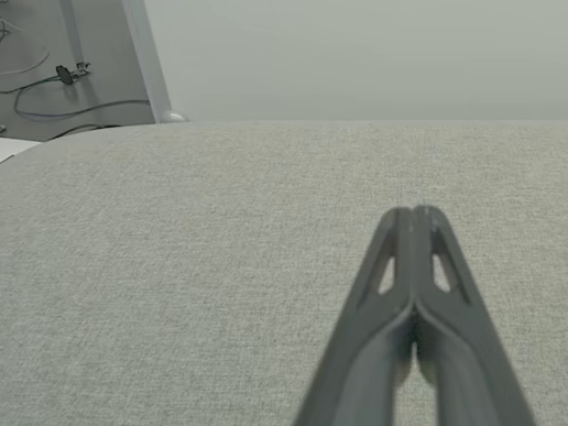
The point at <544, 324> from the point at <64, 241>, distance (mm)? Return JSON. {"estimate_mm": 293}
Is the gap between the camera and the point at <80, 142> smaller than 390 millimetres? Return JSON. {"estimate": false}
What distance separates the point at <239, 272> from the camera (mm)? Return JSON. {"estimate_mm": 315}
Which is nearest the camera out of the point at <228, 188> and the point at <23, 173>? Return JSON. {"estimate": "point at <228, 188>"}
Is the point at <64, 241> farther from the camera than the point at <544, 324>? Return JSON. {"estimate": true}
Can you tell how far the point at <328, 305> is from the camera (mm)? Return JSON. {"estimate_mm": 283}
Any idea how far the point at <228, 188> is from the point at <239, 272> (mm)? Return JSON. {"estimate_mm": 89}
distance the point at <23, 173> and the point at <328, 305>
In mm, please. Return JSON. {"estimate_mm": 306}
